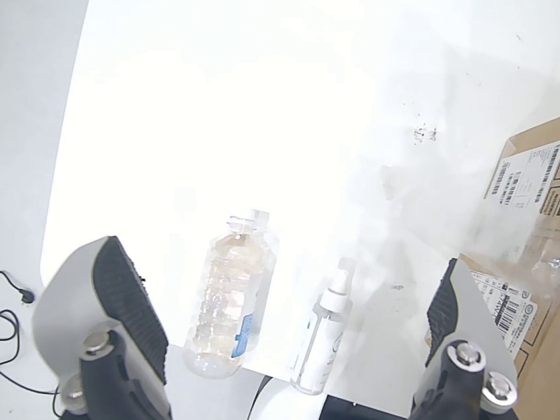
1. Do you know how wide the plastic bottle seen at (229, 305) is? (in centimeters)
6.8
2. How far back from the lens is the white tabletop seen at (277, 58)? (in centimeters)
33.6
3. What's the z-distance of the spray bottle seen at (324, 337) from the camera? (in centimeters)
33.3
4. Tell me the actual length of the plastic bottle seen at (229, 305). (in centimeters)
18.1
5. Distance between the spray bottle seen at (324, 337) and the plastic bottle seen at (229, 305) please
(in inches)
4.8
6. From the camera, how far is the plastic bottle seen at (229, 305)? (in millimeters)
379
